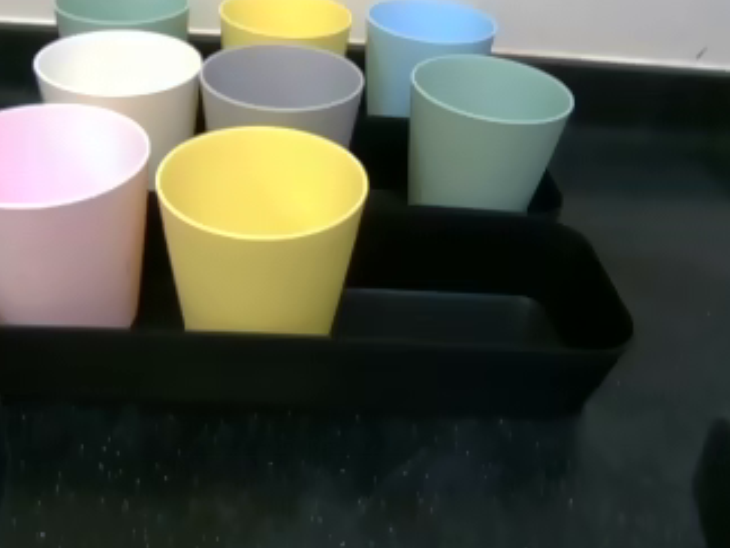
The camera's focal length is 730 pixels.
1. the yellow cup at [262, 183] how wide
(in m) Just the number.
0.069
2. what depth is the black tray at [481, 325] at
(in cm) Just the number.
34.7
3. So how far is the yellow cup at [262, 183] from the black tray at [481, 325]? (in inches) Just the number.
5.0
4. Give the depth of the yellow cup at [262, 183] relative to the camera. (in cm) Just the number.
31.0
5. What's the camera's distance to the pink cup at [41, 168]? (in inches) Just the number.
11.7
